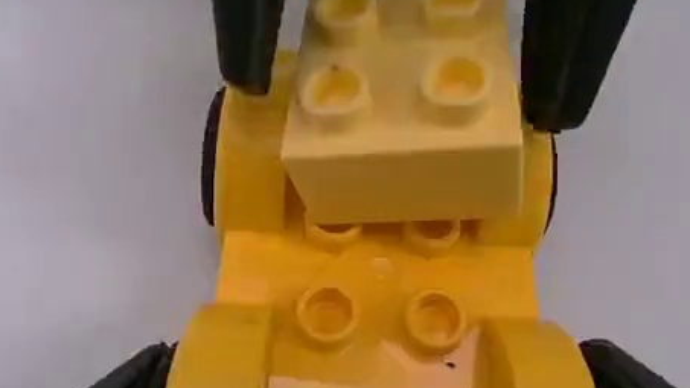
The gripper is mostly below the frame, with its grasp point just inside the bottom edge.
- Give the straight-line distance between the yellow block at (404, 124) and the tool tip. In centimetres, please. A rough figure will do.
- About 4 cm.
